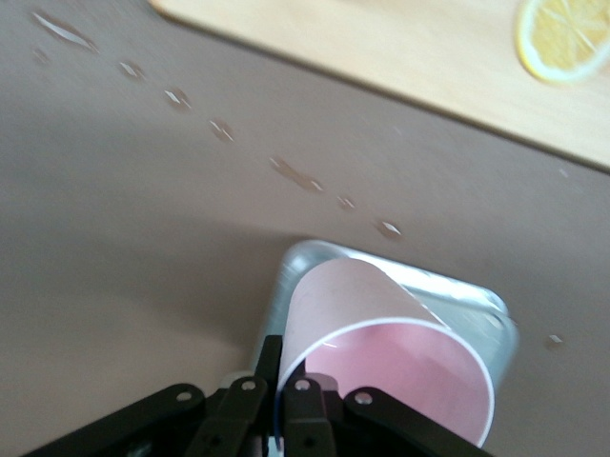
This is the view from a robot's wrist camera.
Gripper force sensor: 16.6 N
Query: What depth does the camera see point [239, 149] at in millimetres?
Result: 224 millimetres
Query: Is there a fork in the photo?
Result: No, there is no fork in the photo.
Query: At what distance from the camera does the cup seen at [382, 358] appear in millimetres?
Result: 186 millimetres
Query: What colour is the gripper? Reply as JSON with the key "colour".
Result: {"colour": "black"}
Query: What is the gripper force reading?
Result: 16.6 N
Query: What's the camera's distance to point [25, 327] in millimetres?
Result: 239 millimetres
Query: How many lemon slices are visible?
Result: There is one lemon slice.
